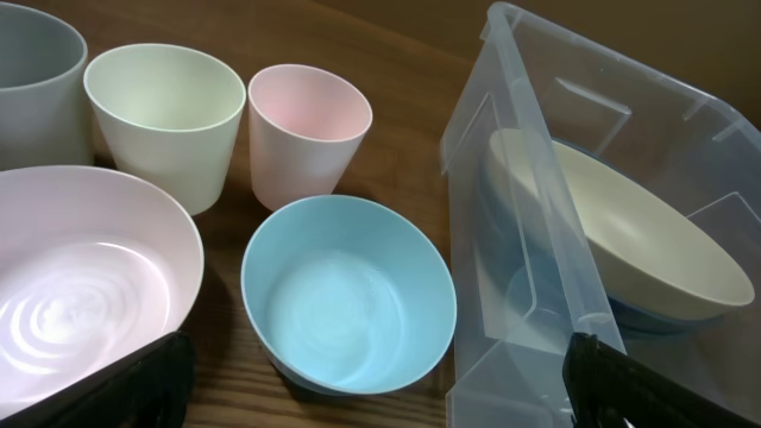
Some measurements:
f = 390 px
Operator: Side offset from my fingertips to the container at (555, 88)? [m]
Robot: right 0.17 meters
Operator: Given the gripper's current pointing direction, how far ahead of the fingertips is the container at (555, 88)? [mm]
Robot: 314 millimeters
